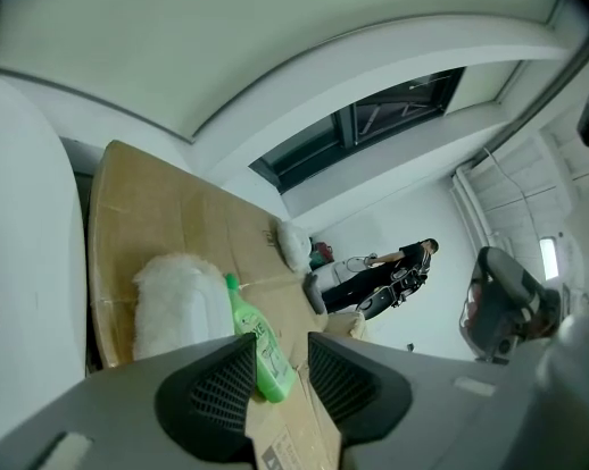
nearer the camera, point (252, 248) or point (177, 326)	point (177, 326)
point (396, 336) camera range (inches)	87.5
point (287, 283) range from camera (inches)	19.7
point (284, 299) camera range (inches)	17.7
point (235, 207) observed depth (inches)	16.7
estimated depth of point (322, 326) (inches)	23.3
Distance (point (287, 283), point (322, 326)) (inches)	10.1
